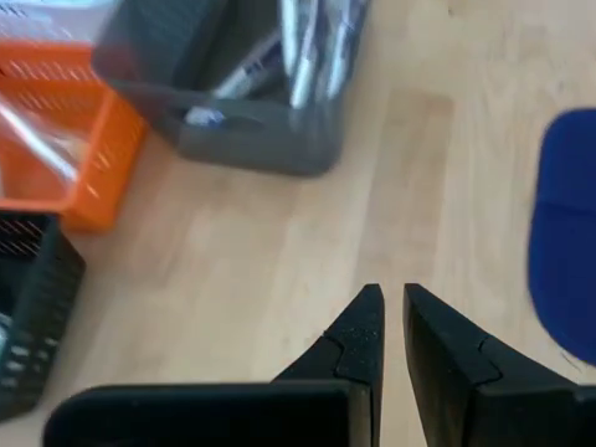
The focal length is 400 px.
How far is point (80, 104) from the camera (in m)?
0.277
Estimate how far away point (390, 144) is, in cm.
28.4
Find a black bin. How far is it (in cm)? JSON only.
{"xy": [10, 246], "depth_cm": 23.5}
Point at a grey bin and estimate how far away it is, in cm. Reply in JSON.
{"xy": [270, 137], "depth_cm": 22.7}
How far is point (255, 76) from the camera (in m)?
0.287
